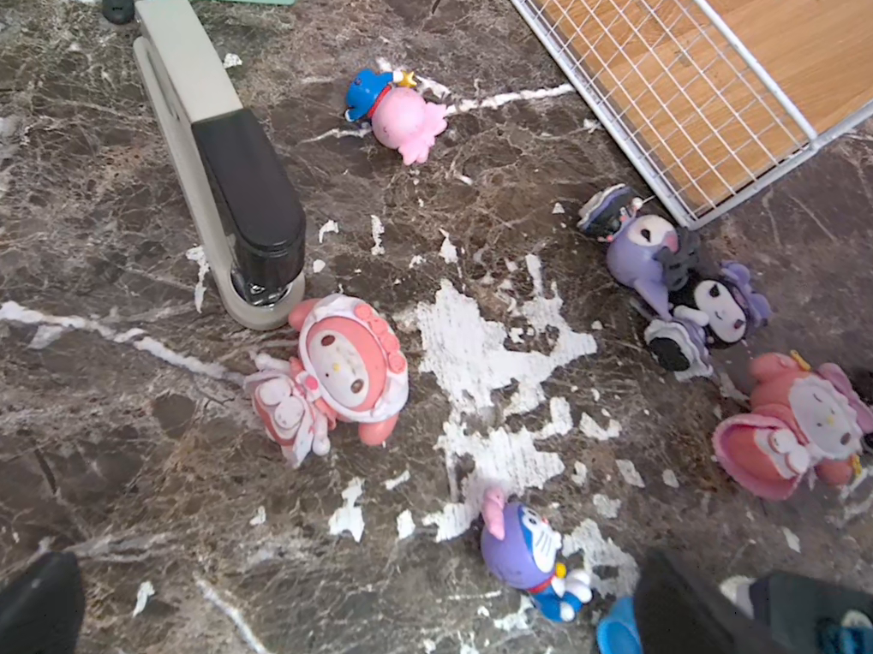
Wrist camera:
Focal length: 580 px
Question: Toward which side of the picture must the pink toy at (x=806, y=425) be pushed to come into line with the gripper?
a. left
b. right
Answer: a.

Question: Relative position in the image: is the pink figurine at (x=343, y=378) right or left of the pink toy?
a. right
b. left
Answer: b.

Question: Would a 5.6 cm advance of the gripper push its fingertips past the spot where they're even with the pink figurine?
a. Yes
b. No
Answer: b.

